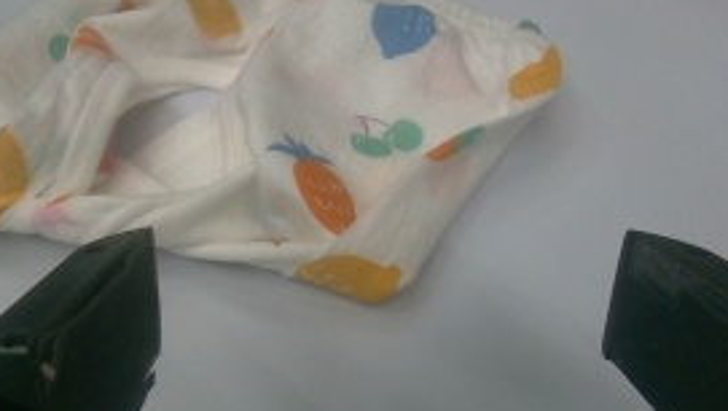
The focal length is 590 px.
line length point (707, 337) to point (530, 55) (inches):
7
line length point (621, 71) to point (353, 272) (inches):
6
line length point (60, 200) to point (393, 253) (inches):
4
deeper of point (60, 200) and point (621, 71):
point (621, 71)
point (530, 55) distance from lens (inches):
10
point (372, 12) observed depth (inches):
10
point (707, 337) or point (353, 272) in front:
point (707, 337)
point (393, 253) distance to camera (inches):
7
